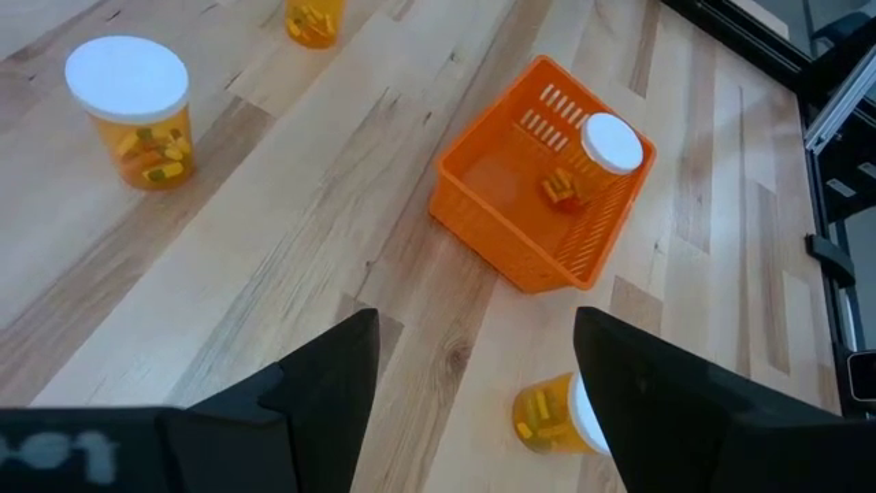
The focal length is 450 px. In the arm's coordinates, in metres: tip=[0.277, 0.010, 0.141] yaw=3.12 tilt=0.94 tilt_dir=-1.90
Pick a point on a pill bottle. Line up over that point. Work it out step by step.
Pill bottle: at (126, 74)
Where the gripper would land: (352, 423)
Offset right in the image ≈ -0.128 m
Offset up in the image ≈ 0.122 m
Image right, in the arm's axes = (cos(yaw), sin(yaw)) = (cos(3.12), sin(3.12)) = (-1.000, 0.022)
Image up, in the arm's axes = (-sin(yaw), cos(yaw)) = (-0.022, -1.000)
Move = offset right × image right + offset up × image up = -0.128 × (-1.000, 0.022) + 0.122 × (-0.022, -1.000) = (0.125, -0.125) m
Goal = tip + move = (0.277, 0.010) + (0.125, -0.125) = (0.402, -0.115) m
Distance to move = √(0.125² + (-0.125)²) = 0.177 m
Already lined up (within 0.02 m)? 0.177 ≥ 0.02, so no
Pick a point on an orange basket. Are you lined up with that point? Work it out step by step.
Orange basket: at (503, 234)
Where the gripper would land: (352, 423)
Offset right in the image ≈ 0.065 m
Offset up in the image ≈ 0.097 m
Image right, in the arm's axes = (cos(yaw), sin(yaw)) = (cos(3.12), sin(3.12)) = (-1.000, 0.022)
Image up, in the arm's axes = (-sin(yaw), cos(yaw)) = (-0.022, -1.000)
Move = offset right × image right + offset up × image up = 0.065 × (-1.000, 0.022) + 0.097 × (-0.022, -1.000) = (-0.067, -0.096) m
Goal = tip + move = (0.277, 0.010) + (-0.067, -0.096) = (0.210, -0.086) m
Distance to move = √((-0.067)² + (-0.096)²) = 0.117 m
Lined up (within 0.02 m)? 0.117 ≥ 0.02, so no
